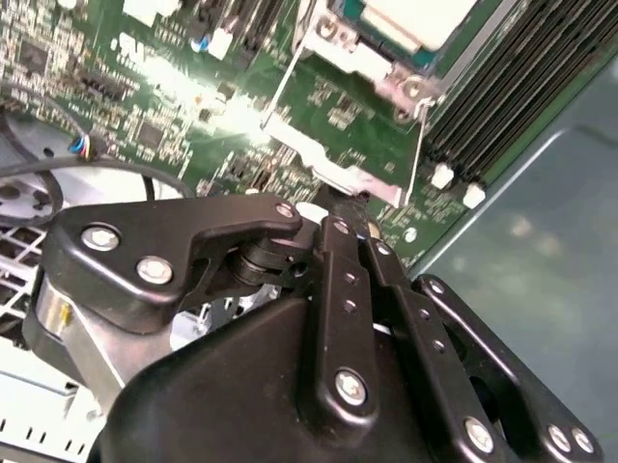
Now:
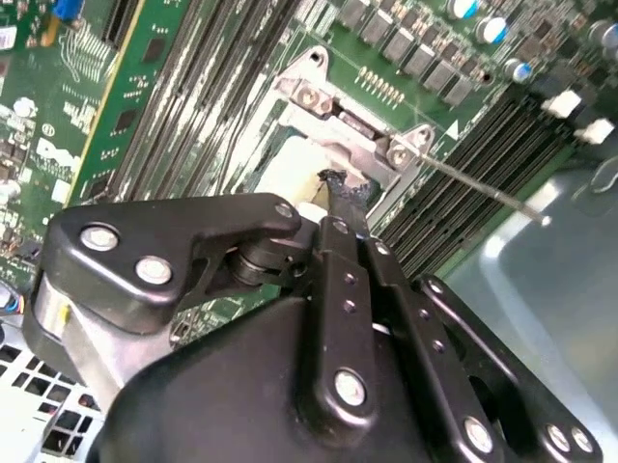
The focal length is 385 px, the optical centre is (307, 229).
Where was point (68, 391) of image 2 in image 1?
hidden
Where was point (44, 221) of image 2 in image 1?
[113, 44]
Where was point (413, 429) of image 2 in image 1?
on the gripper
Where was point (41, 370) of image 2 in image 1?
hidden
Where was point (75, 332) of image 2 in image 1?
on the gripper
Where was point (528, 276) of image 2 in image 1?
out of view
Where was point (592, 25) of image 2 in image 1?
out of view
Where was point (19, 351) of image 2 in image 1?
hidden
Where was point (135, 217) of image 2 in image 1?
on the gripper
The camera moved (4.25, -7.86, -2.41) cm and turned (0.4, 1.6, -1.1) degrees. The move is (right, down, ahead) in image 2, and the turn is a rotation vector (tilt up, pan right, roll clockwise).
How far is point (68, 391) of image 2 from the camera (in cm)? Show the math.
Match in image 1: hidden, so can't triangulate
Estimated depth ≈ 24.7 cm
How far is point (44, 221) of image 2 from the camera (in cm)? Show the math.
Match in image 1: (113, 44)
Lens distortion: small
Corrected for the turn = (113, 44) rotated by (-0.4, -1.6, 1.1) degrees = (104, 41)
Disparity in y = 41 - 221 = -180 px
Pixels from centre = 41 - 229 = -188 px
Depth = (focal length · move down - pixels from centre · move ahead) / disparity = (385 · (-7.86) - (-188) · (-2.41)) / (-180) = (-3026.1 - 453.08) / (-180) = -3479.18 / (-180) = 19.3 cm
